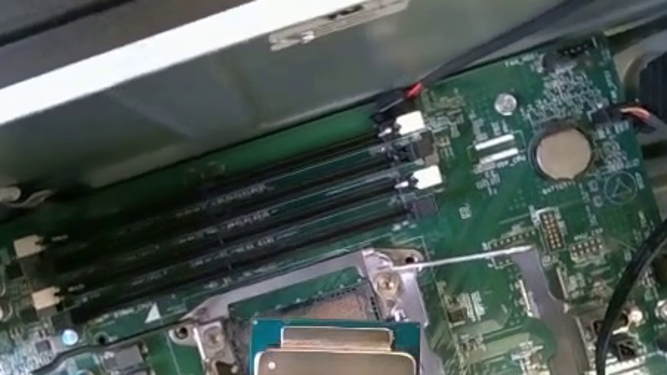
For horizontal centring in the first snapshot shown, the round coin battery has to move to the left.
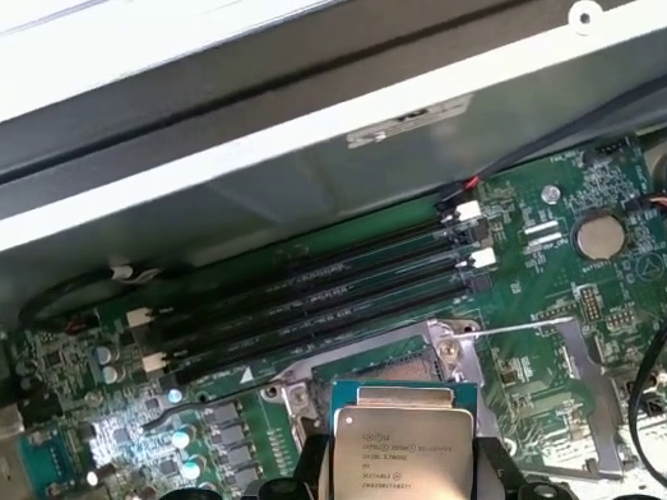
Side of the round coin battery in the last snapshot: right.
